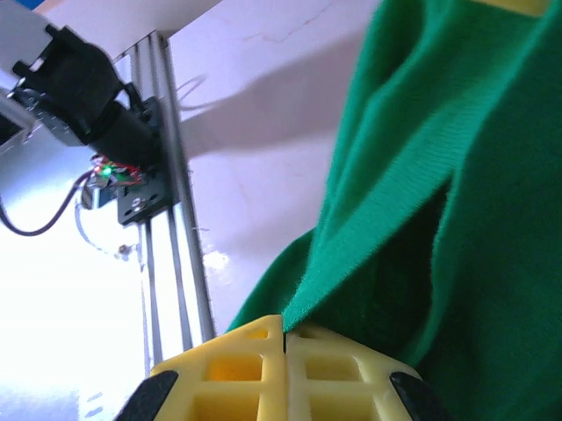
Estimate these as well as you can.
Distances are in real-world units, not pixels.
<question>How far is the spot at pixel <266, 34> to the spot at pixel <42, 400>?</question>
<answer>approximately 46.5 cm</answer>
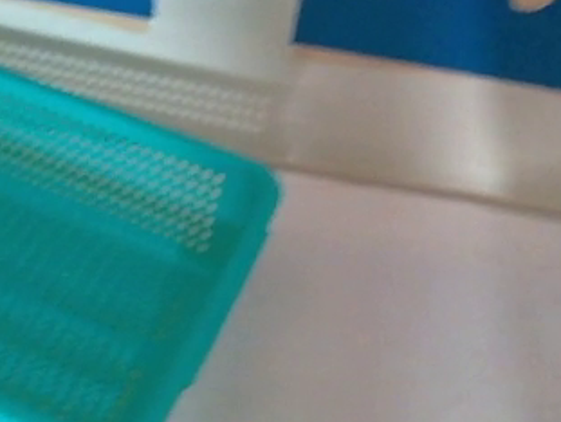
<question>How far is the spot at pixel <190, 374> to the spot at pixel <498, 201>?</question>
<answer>approximately 43.9 cm</answer>
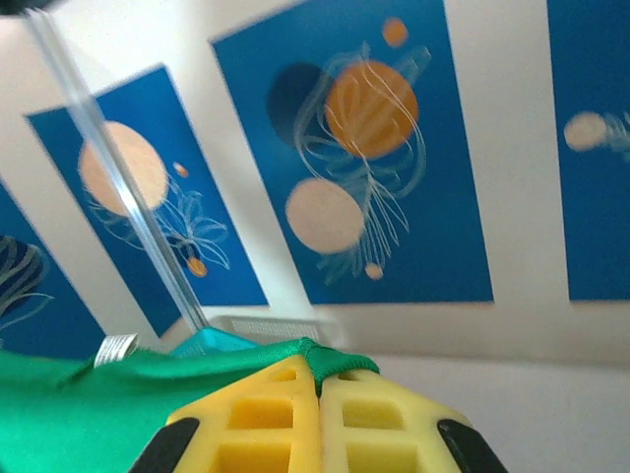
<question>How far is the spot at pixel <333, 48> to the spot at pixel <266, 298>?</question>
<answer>approximately 61.3 cm</answer>
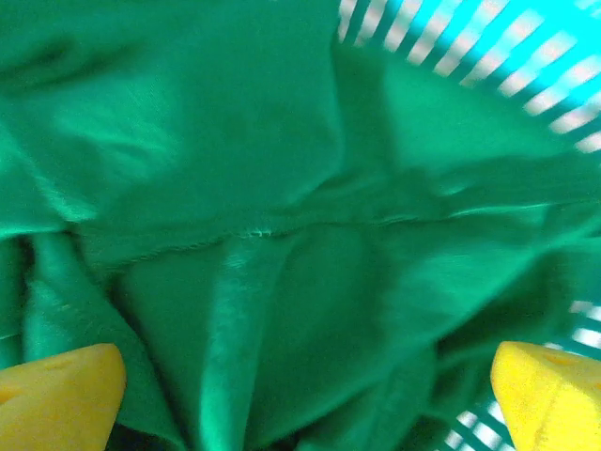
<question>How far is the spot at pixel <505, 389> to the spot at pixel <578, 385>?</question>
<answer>approximately 2.4 cm</answer>
